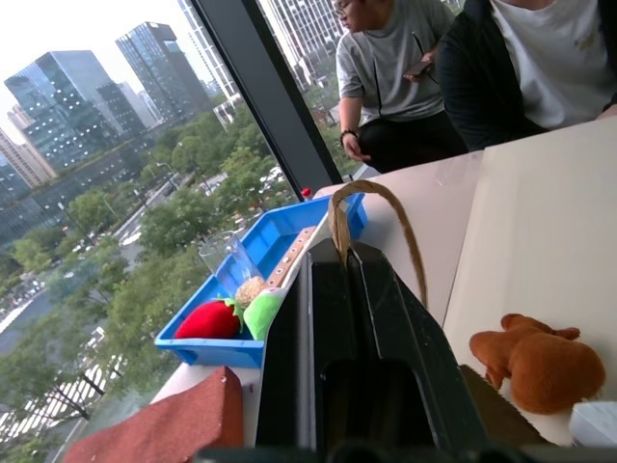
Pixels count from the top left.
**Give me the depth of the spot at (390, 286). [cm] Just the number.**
7.2

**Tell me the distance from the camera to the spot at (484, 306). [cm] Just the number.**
39.3

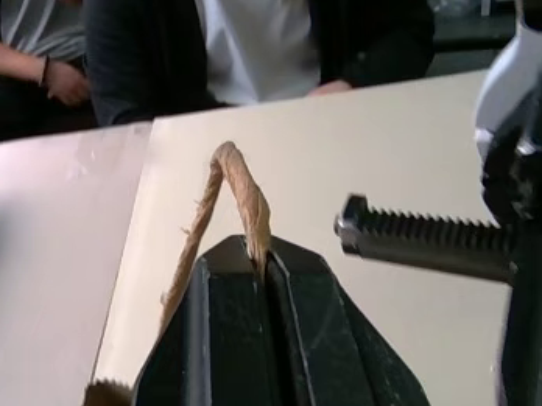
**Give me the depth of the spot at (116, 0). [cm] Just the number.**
86.2

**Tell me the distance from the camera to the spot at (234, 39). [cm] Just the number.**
89.2

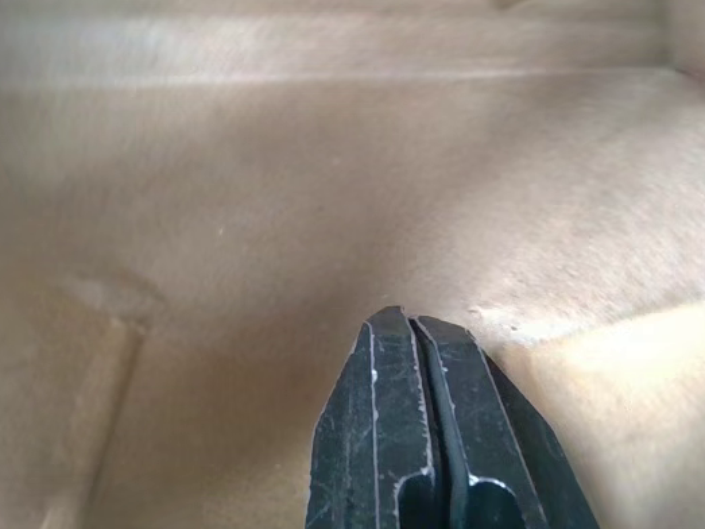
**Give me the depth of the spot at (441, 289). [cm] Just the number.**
10.9

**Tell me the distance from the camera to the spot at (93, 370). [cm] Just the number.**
10.5

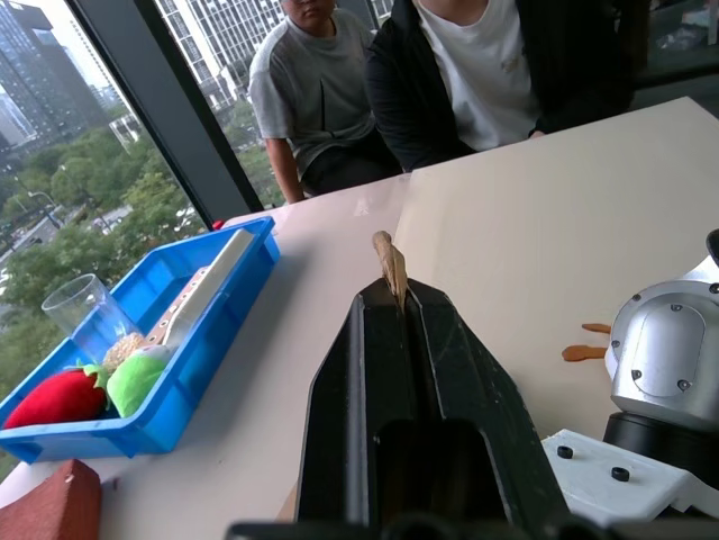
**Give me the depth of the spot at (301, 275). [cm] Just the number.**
57.9

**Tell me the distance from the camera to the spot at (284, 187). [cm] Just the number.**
133.5

